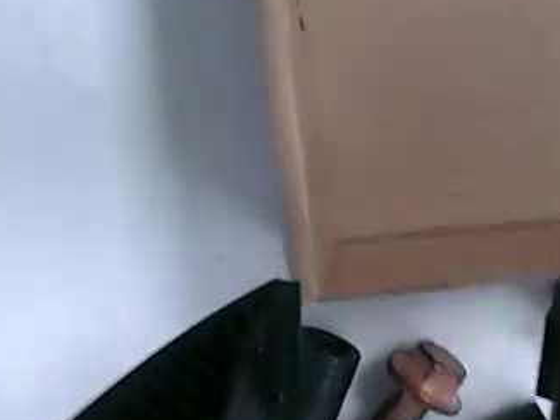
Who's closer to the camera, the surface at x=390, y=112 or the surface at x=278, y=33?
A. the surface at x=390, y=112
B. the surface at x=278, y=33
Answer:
B
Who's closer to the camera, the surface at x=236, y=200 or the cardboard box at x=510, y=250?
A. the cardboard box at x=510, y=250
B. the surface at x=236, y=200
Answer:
A
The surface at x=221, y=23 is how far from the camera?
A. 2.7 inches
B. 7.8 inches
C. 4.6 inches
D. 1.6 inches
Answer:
B
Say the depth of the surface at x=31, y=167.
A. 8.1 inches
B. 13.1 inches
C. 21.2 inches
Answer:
A
